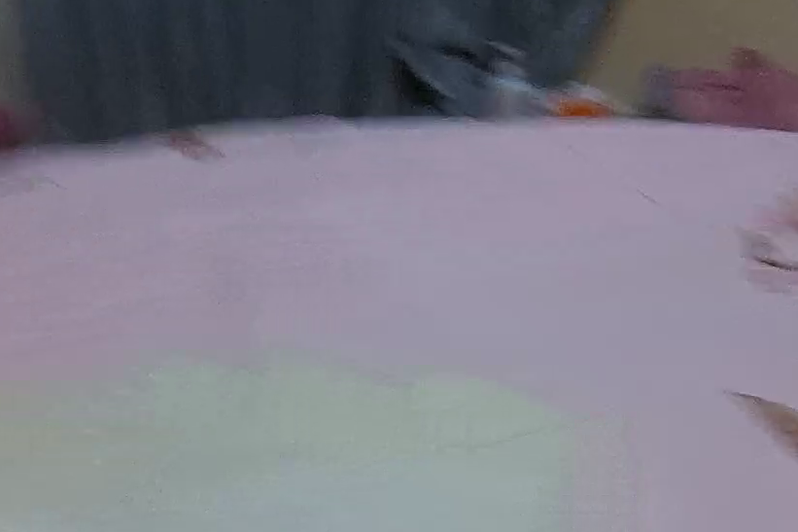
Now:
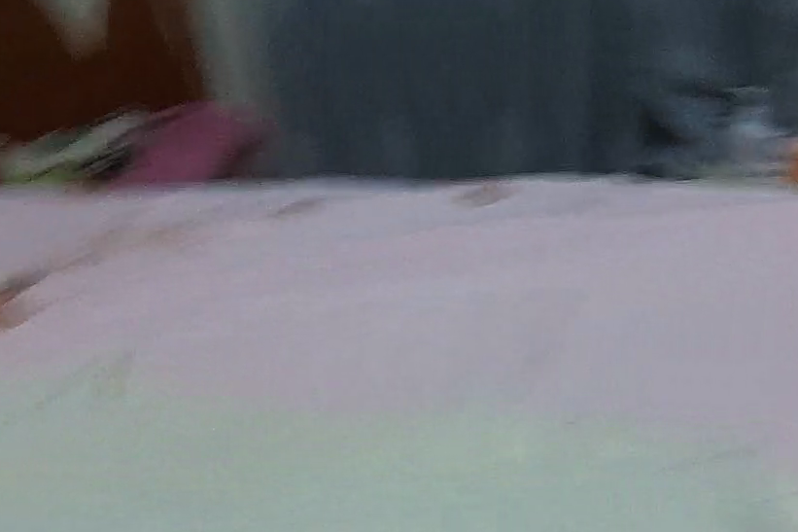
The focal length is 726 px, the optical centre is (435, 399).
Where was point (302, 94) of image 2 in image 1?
[61, 78]
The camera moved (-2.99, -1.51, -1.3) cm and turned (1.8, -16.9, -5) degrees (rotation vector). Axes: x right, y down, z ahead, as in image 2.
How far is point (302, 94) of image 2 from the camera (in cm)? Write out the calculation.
Match in image 1: (61, 78)
Lens distortion: too large to triangulate
Depth by eye: about 143.7 cm
